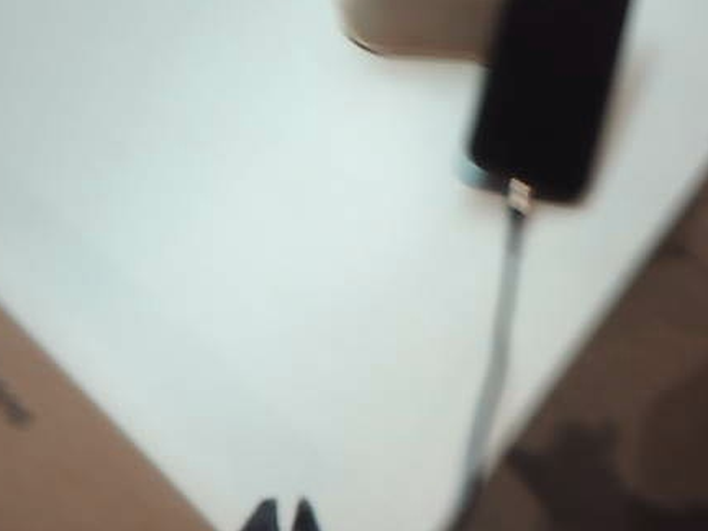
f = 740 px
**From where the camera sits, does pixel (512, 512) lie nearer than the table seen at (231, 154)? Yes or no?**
No.

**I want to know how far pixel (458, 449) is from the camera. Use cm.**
38.6 cm.

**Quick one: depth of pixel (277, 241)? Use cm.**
45.0 cm.

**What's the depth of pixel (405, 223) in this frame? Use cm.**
45.4 cm.

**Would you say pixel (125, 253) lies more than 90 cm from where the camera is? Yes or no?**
No.

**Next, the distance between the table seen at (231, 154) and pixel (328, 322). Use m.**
0.137 m.

